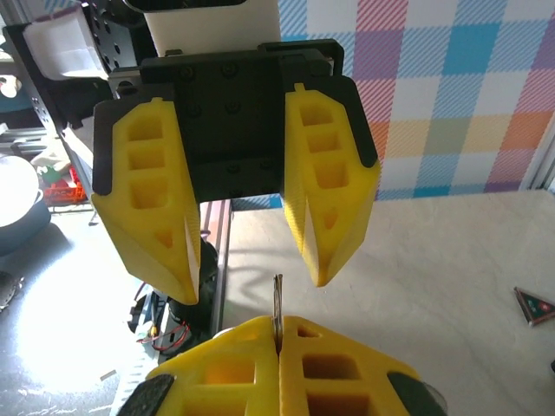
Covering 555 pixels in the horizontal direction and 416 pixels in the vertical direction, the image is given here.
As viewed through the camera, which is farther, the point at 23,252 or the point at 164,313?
the point at 23,252

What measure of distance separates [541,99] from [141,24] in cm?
80.4

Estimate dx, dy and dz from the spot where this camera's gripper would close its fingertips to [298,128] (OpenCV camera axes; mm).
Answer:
(7, -61, 17)

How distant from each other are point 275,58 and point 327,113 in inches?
1.23

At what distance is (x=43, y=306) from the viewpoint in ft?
1.877

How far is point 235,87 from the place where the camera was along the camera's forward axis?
0.131 meters

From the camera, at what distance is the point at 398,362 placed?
0.067 meters

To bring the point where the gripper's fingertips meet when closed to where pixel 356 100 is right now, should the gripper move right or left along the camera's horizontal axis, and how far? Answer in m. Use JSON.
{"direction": "right", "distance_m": 0.027}

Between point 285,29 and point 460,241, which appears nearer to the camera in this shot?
point 285,29

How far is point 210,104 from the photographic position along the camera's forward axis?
0.438 ft

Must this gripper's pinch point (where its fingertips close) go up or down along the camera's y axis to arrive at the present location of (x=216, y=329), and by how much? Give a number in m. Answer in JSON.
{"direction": "down", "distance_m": 0.150}

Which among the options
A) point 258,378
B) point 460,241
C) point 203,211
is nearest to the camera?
point 258,378

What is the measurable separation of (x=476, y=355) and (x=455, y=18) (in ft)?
1.821

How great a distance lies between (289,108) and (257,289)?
49.5 centimetres

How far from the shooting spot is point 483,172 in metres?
0.799

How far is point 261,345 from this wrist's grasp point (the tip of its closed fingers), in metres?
0.019

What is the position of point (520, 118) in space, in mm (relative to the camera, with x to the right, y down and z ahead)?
(527, -194, 719)

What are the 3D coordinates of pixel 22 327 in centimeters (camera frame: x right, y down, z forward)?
(-40.1, 18.9, 54.0)

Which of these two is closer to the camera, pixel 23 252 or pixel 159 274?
pixel 159 274

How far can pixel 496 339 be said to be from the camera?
483 millimetres

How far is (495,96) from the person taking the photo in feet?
2.251

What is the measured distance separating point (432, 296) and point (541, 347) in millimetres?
148

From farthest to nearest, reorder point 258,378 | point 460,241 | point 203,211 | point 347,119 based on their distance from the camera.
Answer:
point 203,211, point 460,241, point 347,119, point 258,378

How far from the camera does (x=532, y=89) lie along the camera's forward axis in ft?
2.236

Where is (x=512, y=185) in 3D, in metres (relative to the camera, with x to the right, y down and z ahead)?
(0.586, -0.059, 0.826)

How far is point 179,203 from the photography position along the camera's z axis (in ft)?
0.317

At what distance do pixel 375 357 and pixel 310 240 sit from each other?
43 millimetres
